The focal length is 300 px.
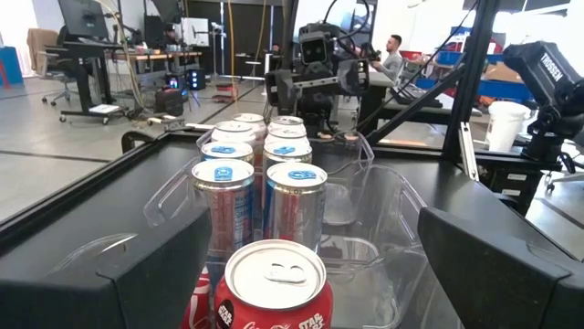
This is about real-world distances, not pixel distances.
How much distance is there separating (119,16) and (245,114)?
15.198ft

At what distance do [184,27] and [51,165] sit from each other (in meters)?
2.74

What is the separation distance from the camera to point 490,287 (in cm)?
7.6

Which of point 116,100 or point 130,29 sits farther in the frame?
point 116,100

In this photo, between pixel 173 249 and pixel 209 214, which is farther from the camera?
pixel 209 214

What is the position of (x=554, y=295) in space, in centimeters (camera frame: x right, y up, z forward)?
(5.3, -2.6, 6.0)

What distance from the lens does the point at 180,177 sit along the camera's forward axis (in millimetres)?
327

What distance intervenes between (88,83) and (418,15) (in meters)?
4.62

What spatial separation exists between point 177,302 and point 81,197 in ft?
1.62

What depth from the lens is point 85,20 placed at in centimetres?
386.4

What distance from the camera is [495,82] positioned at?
4.28 meters

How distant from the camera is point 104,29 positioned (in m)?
4.07

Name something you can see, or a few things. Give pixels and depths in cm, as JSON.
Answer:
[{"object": "red can", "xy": [274, 283], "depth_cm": 14.9}]

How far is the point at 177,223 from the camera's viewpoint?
0.278 ft

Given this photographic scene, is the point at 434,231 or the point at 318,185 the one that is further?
the point at 318,185

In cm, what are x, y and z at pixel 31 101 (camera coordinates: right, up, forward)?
(-446.9, 111.8, 496.7)

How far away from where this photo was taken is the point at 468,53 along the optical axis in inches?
26.72

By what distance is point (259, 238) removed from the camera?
0.902 feet
